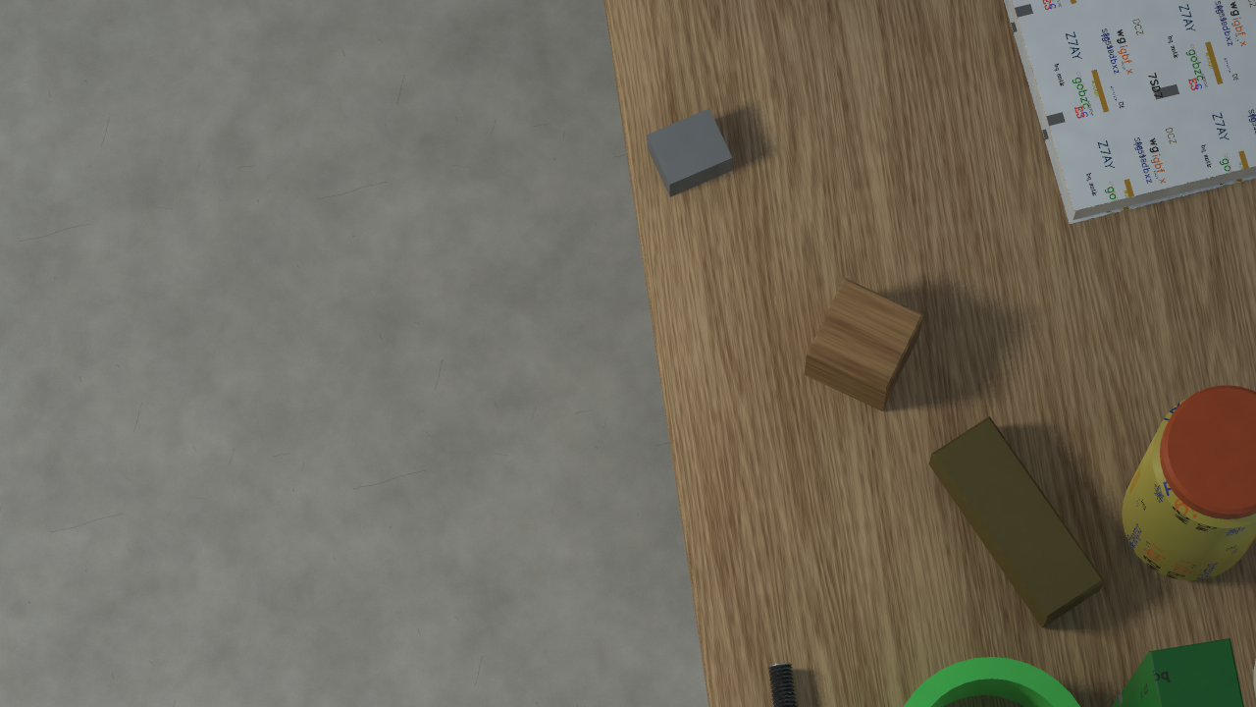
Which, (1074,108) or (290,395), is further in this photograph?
(290,395)

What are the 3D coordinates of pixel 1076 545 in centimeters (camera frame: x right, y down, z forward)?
(21.7, 9.3, 179.4)

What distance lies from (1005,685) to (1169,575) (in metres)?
0.104

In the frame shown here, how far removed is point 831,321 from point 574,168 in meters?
1.014

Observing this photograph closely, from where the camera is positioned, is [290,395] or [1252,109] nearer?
[1252,109]

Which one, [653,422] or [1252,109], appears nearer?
[1252,109]

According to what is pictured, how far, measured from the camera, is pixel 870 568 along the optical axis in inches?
71.62

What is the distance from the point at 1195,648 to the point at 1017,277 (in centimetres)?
29.4

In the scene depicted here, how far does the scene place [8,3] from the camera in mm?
2845

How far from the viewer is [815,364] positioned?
71.42 inches

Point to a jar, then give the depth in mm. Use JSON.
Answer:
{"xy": [1196, 487], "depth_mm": 1673}

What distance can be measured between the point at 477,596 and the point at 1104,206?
0.971 m

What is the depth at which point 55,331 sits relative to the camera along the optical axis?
9.115 ft

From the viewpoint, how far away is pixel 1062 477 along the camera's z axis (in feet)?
6.000

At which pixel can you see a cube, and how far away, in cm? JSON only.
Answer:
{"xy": [863, 344], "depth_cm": 180.3}

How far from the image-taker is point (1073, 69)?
1857mm

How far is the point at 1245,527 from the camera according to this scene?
5.559 feet

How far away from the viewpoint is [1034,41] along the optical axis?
186.1 cm

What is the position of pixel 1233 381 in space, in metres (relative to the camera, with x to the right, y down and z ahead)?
(0.300, 0.014, 1.840)
